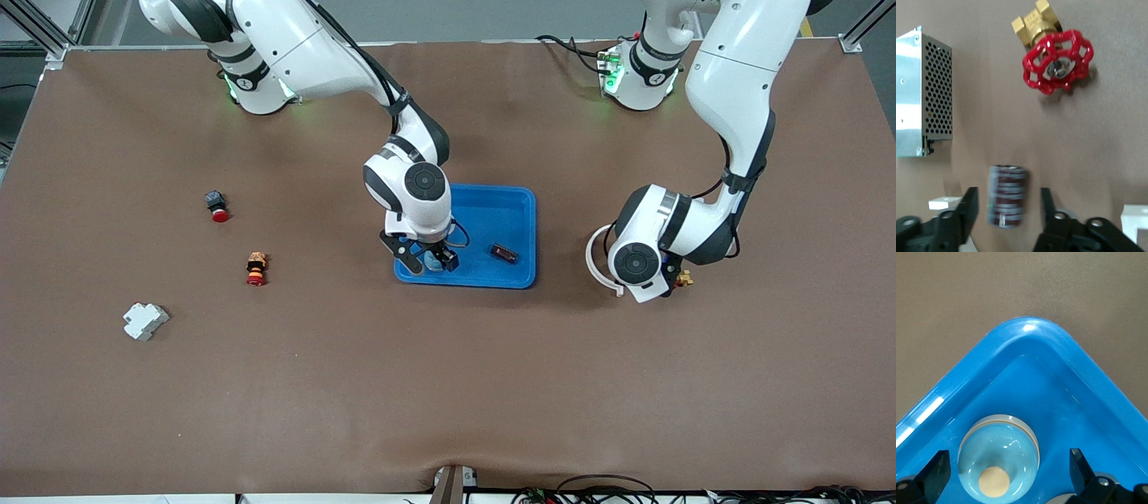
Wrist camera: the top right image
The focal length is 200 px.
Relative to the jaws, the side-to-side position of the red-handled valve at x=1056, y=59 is three centimetres right.
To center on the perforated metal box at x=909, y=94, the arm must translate left.
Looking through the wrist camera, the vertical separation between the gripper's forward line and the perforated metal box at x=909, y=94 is nine centimetres up.
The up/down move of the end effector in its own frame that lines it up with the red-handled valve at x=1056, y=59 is eleven centimetres up.
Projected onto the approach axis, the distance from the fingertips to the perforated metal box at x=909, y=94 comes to five centimetres.
